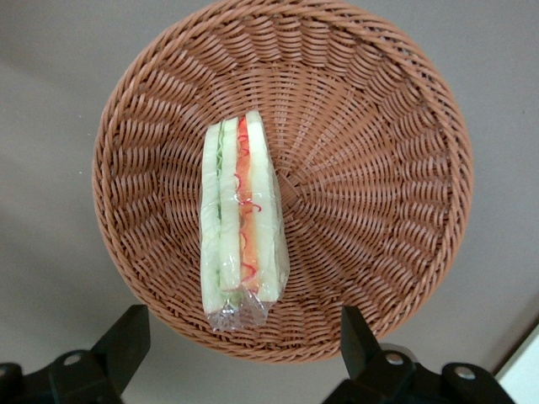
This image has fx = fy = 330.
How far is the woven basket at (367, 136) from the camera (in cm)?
25.1
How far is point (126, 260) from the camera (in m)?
0.274
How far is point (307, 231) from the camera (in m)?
0.298
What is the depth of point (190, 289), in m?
0.306
